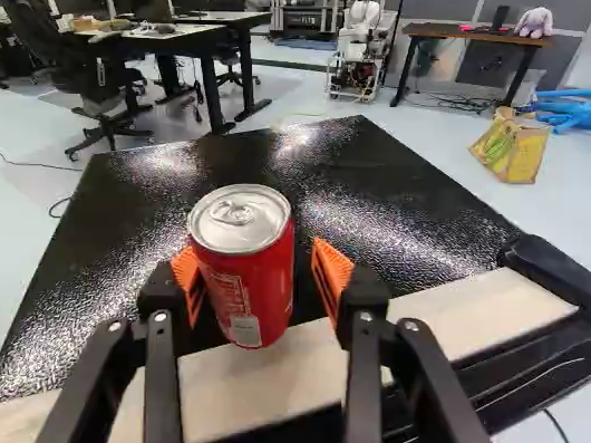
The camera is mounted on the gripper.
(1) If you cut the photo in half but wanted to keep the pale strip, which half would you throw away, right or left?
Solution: left
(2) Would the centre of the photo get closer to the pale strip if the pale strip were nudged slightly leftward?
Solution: yes
